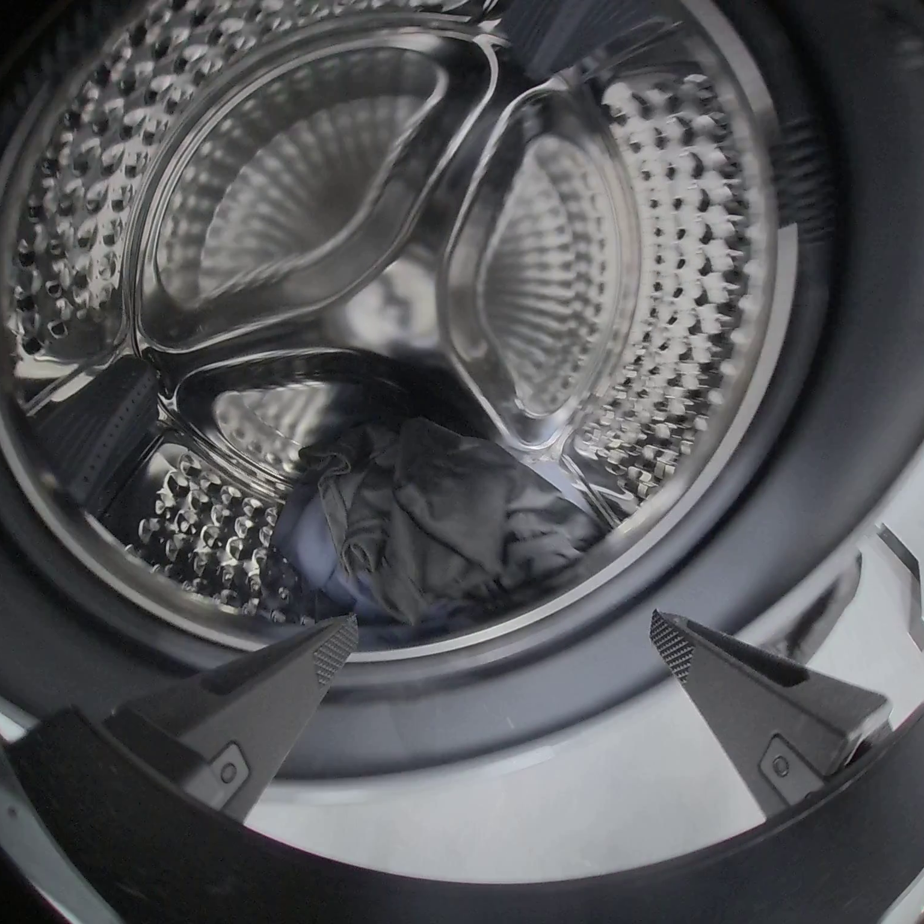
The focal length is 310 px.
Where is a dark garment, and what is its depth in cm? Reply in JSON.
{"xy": [439, 524], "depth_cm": 18.3}
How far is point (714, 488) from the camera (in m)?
0.136
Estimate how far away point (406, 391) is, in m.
0.295
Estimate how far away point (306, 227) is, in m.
0.177
